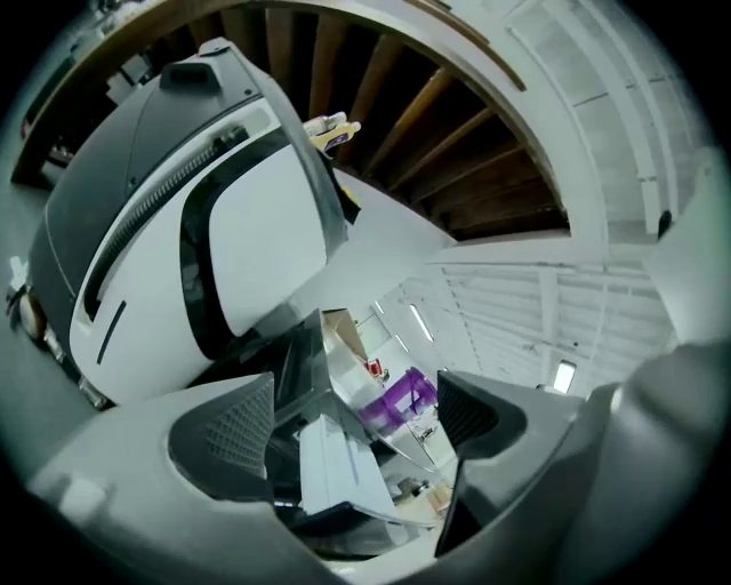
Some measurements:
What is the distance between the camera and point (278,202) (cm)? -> 27.3
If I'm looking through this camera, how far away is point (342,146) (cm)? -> 116.7
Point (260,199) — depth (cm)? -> 25.8
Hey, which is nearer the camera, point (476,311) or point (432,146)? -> point (432,146)
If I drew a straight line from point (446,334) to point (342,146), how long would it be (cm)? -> 430.1
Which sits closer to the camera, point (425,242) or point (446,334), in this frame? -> point (425,242)
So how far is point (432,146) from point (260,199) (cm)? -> 115.5
